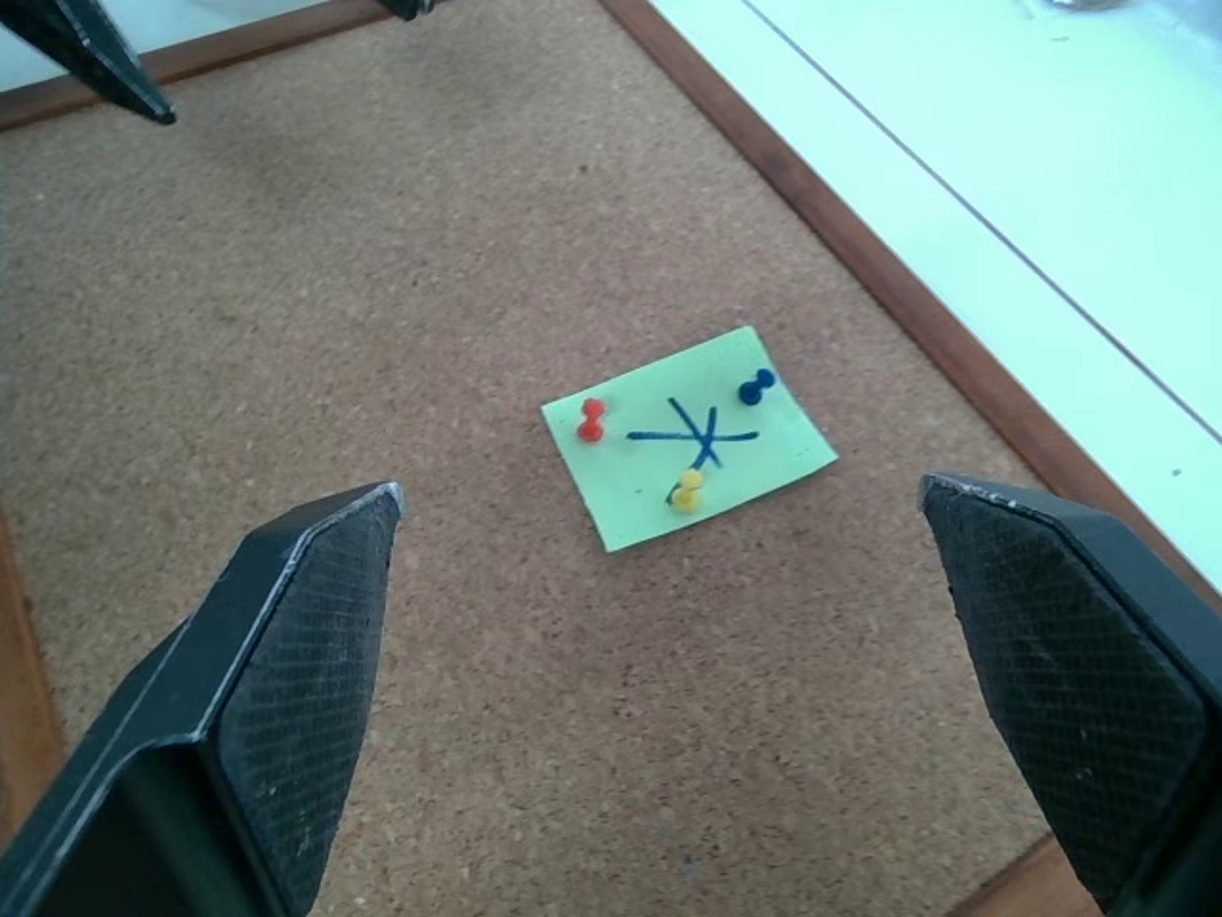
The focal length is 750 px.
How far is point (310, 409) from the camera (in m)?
0.232
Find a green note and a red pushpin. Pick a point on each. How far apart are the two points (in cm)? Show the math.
Green note: pixel (625, 476), depth ≈ 22.4 cm
Red pushpin: pixel (592, 428), depth ≈ 22.8 cm
Difference across the image ≈ 1.7 cm
Depth difference = 22.8 - 22.4 = 0.4 cm
Total distance = √(difference across the image² + depth difference²) = √(1.7² + 0.4²) = 1.7 cm
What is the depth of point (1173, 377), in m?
0.245
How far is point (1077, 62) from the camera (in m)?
0.323
